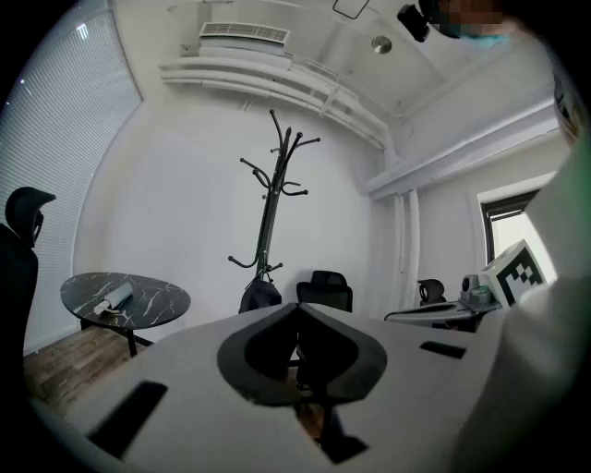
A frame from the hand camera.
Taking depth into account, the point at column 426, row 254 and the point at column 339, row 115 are 183.0 centimetres apart.
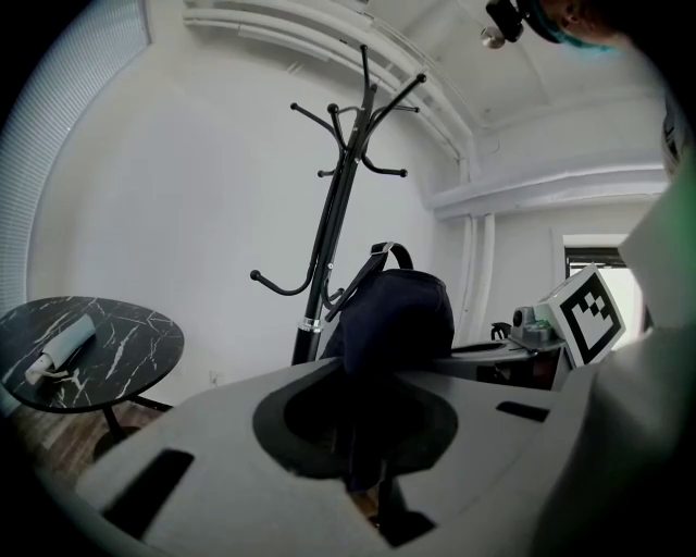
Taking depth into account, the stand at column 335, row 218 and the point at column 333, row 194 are 5.8 centimetres apart.
